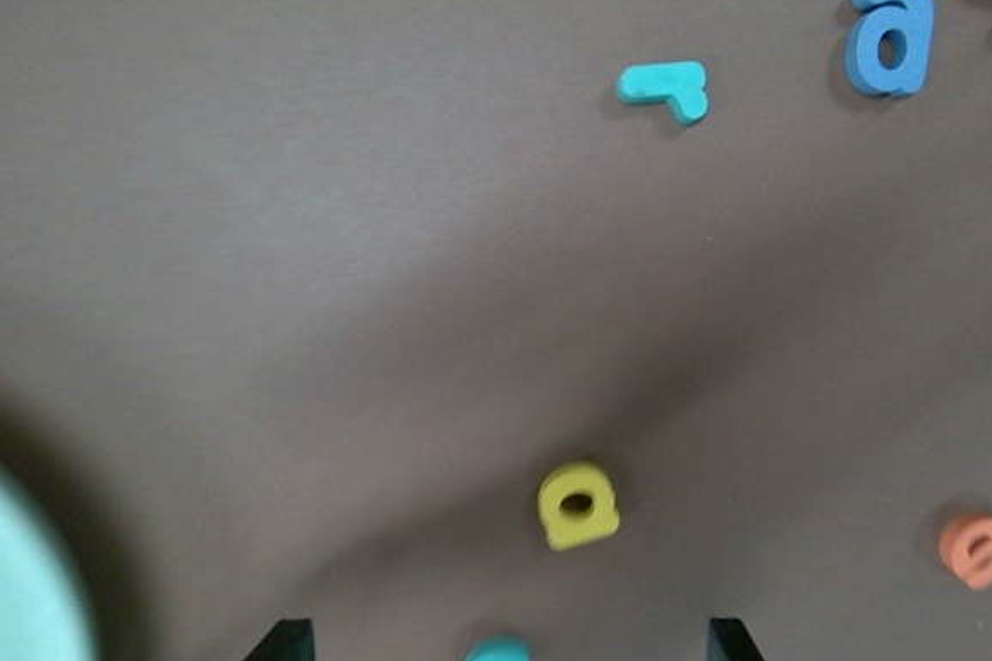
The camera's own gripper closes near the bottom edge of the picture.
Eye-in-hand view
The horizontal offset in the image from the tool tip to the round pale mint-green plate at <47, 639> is 5 in left.
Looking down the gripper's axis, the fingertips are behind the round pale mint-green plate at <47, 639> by 1 in.
